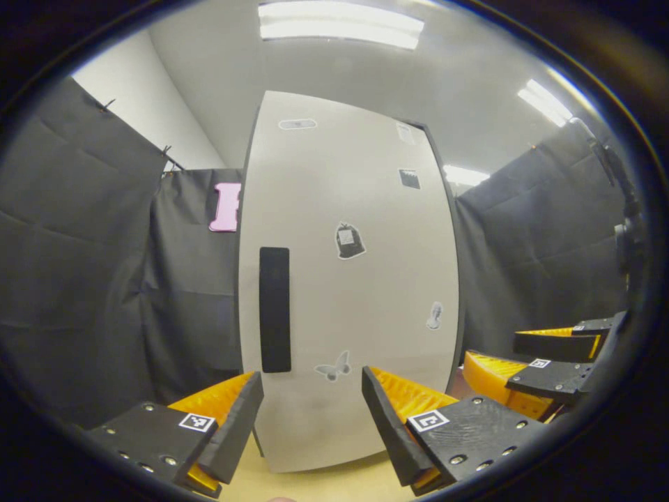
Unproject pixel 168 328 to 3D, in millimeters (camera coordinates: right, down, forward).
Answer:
(-726, 394, 735)

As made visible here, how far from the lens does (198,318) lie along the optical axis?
802 millimetres

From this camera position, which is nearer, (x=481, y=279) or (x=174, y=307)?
(x=174, y=307)

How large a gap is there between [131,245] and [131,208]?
0.21 m

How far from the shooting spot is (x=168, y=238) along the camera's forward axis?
2.827ft

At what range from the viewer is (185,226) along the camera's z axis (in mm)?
917

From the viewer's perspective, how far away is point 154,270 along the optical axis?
0.79 m

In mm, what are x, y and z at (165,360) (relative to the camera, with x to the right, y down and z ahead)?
(-746, 571, 673)

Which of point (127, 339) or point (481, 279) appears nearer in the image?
point (127, 339)

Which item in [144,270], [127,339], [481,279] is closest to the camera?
[127,339]

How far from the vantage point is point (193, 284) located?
33.25 inches

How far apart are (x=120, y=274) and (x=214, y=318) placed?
1.619 ft

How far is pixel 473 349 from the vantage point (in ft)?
3.08

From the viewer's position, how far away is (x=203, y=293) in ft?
2.78

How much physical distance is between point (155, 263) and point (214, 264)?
0.31 m

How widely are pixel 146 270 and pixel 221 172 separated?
74.4 centimetres

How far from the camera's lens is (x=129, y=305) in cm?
63.1

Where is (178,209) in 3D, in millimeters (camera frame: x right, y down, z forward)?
(-800, -252, 928)

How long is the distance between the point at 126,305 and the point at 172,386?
0.48 m

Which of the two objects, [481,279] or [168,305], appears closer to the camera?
[168,305]

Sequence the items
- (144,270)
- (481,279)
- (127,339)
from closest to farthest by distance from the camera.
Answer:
(127,339)
(144,270)
(481,279)

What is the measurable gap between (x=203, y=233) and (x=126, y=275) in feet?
1.48

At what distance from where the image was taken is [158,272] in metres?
0.79
